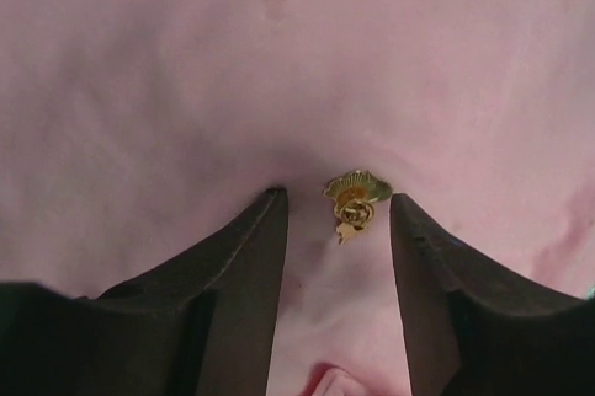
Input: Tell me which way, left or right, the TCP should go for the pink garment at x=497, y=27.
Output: Right.
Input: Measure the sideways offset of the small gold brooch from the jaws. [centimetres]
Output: 0.7 cm to the right.
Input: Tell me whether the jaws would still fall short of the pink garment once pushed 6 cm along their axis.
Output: No.
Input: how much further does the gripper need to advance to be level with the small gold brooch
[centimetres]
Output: 0.6 cm.
